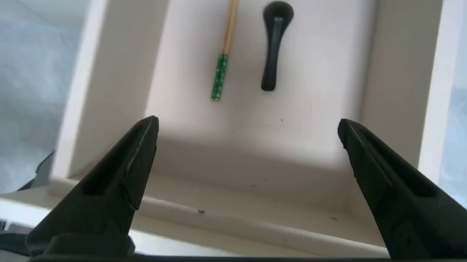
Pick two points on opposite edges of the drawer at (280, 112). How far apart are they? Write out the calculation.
Physical span ≈ 35.1 cm
Edge pixels: (72, 83), (422, 133)
Apparent span = √((422 - 72)² + (133 - 83)²) = 354 px
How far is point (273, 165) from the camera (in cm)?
36.7
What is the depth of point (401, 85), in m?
0.268
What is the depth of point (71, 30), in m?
0.697
